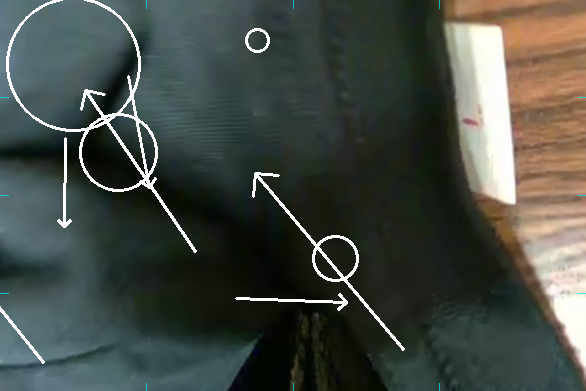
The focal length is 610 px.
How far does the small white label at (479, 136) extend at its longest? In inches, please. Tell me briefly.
1.1 inches, roughly.
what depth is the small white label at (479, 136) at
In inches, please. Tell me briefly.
Looks like 3.7 inches.
